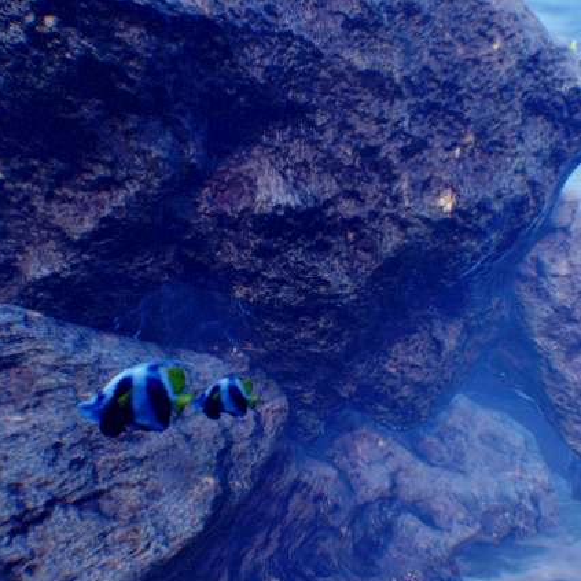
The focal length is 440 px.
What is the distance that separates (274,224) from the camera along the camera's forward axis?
3927 mm

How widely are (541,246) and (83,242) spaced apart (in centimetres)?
619

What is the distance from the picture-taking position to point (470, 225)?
4605 millimetres

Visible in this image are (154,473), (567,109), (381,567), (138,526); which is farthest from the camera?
(381,567)

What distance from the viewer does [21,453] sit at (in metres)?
3.18

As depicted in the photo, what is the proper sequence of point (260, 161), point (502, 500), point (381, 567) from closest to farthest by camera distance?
1. point (260, 161)
2. point (381, 567)
3. point (502, 500)

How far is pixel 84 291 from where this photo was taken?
3.80 m

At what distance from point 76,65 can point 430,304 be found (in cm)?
444

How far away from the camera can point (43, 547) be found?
3.05 m

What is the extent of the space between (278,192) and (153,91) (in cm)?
126

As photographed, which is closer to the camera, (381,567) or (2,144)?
(2,144)

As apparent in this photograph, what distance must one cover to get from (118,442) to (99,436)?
0.56ft

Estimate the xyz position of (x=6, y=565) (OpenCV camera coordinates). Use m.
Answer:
(-1.83, 1.77, 2.89)

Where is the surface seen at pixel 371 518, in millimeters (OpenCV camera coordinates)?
(1199, 3355, 6508)

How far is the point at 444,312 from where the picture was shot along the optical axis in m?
6.18

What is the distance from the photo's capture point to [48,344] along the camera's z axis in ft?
12.0

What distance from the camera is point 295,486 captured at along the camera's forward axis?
579cm

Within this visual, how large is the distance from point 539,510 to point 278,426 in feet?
16.1

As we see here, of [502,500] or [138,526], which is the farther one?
[502,500]

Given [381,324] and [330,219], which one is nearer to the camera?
[330,219]

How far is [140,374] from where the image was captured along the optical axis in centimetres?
243

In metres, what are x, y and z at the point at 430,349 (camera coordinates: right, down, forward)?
(1.89, 0.79, 5.92)

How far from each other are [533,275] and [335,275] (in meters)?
3.84
